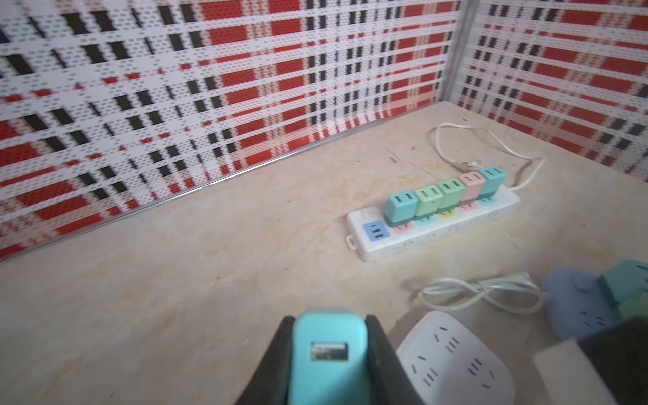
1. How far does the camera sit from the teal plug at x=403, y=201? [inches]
Somewhere near 13.2 in.
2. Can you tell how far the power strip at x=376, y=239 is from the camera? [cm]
34.5 cm.
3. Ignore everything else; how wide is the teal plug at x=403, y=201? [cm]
roughly 5.0 cm
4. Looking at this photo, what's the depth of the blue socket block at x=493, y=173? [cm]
Approximately 37.2 cm.
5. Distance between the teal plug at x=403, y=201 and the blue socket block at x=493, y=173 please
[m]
Looks like 0.169 m.
